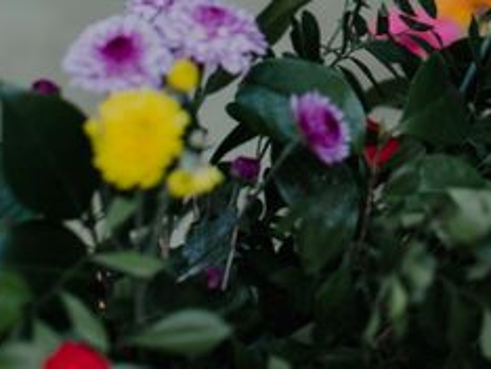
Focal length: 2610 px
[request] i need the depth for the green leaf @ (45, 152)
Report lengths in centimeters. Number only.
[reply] 110.6
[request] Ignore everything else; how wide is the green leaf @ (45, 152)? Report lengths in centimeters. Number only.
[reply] 3.8
